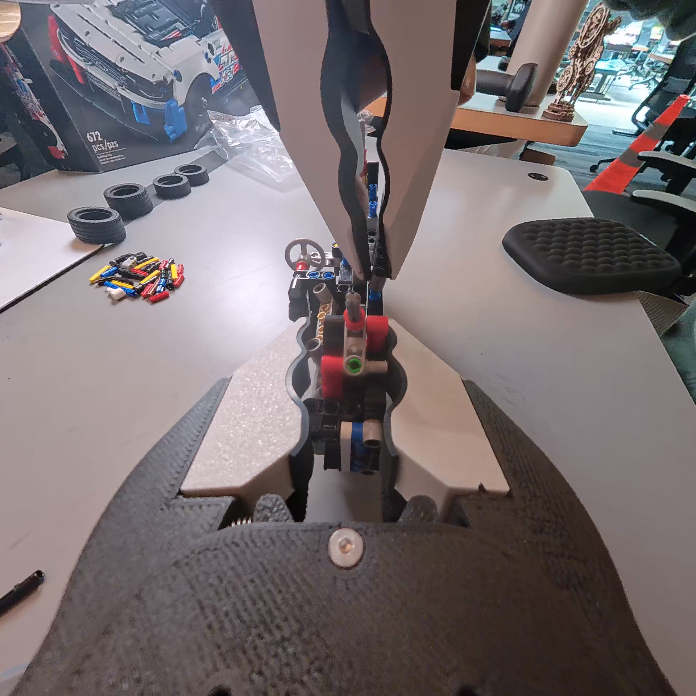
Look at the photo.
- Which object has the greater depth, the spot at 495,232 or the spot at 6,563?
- The spot at 495,232.
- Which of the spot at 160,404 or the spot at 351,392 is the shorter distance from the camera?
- The spot at 351,392.
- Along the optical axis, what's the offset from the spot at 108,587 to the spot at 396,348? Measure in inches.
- 2.4 inches.
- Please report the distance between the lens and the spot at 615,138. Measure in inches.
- 137.5 inches.
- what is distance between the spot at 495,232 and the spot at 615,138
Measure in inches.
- 194.0 inches.
